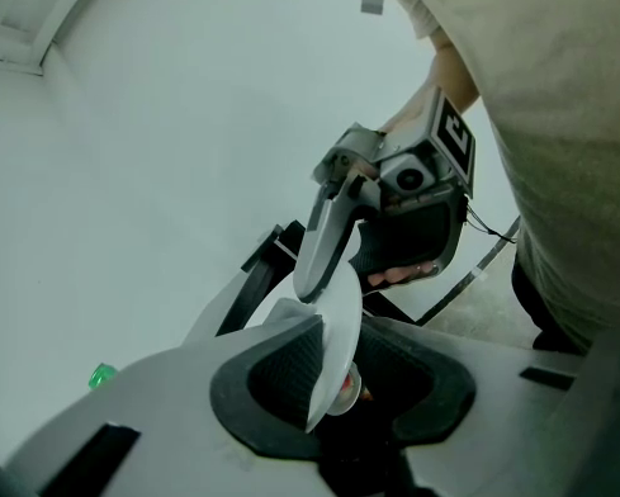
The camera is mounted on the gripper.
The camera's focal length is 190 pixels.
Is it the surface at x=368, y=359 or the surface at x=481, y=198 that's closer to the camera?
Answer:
Measured from the camera, the closer of the surface at x=368, y=359 and the surface at x=481, y=198 is the surface at x=368, y=359.
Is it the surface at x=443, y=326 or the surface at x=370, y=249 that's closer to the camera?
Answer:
Measured from the camera, the closer of the surface at x=443, y=326 and the surface at x=370, y=249 is the surface at x=370, y=249.
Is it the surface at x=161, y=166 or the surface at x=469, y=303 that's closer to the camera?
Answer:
Measured from the camera, the closer of the surface at x=161, y=166 and the surface at x=469, y=303 is the surface at x=161, y=166.
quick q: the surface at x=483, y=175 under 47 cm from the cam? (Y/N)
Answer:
N
